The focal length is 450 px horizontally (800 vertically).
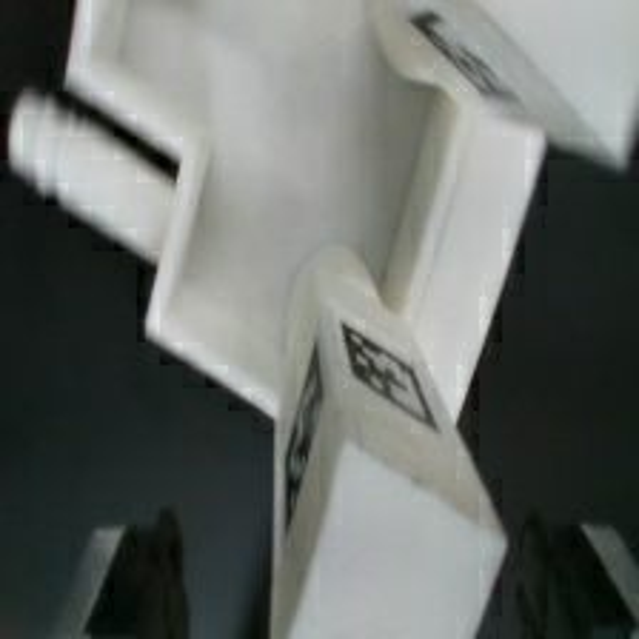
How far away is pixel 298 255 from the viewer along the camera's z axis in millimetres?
155

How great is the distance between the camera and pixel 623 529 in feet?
0.610

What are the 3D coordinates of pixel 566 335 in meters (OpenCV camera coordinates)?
(0.091, 0.004, 0.169)

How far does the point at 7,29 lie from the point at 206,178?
6.4cm

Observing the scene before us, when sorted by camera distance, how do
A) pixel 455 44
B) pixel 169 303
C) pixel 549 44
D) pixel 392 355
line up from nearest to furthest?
pixel 549 44 → pixel 455 44 → pixel 392 355 → pixel 169 303

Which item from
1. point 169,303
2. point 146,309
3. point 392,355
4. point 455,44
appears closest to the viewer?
point 455,44

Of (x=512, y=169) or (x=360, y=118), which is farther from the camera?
(x=360, y=118)

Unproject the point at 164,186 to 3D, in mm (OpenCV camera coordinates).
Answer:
(-48, -21, 135)

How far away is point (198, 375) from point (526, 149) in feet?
0.374

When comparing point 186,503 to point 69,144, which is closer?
point 69,144

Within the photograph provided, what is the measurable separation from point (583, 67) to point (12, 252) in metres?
0.164

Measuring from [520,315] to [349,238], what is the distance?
2.62 inches

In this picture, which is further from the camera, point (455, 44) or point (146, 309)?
point (146, 309)

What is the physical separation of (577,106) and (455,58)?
38 millimetres

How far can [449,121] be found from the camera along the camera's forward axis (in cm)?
13.2

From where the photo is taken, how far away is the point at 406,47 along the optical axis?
12.7 centimetres

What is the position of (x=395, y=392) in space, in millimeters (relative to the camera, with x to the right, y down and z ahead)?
(15, 9, 97)

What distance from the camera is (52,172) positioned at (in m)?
0.128

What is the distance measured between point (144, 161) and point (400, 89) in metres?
0.082

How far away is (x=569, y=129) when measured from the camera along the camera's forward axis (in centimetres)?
7.2

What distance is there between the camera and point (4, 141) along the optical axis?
0.470 feet

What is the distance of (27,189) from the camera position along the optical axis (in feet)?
0.479

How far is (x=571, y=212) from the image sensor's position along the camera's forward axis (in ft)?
0.531
